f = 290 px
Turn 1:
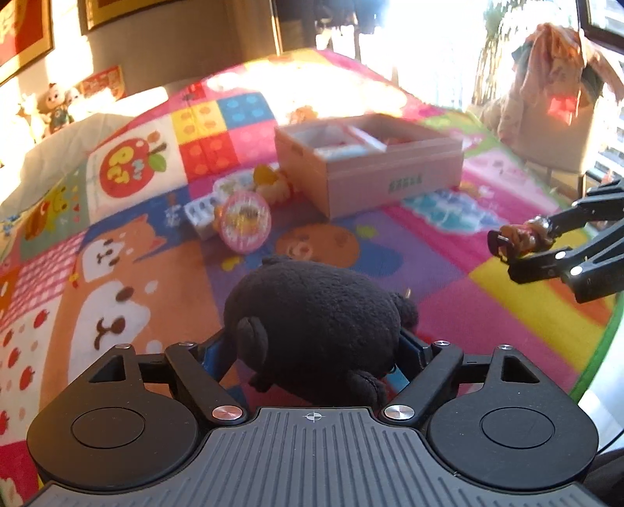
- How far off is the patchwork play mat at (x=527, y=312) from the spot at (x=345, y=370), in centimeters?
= 17.9
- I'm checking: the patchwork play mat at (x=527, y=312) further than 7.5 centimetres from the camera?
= Yes
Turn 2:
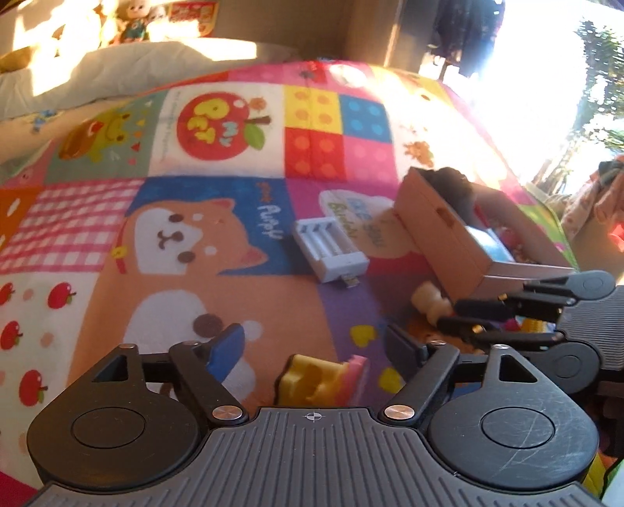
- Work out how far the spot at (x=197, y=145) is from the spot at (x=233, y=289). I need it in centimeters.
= 26.5
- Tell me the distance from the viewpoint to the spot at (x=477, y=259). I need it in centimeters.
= 24.6
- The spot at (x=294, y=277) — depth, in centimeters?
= 26.5
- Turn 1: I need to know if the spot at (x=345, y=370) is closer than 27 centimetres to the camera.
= Yes
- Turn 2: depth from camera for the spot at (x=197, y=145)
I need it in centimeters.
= 38.8
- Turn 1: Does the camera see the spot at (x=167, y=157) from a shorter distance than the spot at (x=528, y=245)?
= No
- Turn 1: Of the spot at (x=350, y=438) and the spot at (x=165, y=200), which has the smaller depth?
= spot at (x=350, y=438)
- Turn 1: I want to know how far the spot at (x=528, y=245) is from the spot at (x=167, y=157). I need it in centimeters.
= 55.7
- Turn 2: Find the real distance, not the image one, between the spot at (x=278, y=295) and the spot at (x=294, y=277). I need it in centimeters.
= 2.8
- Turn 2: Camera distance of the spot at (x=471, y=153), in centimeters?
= 56.3
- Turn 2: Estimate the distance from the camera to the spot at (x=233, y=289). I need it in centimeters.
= 23.9
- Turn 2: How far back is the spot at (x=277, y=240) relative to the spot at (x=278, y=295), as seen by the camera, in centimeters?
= 5.7
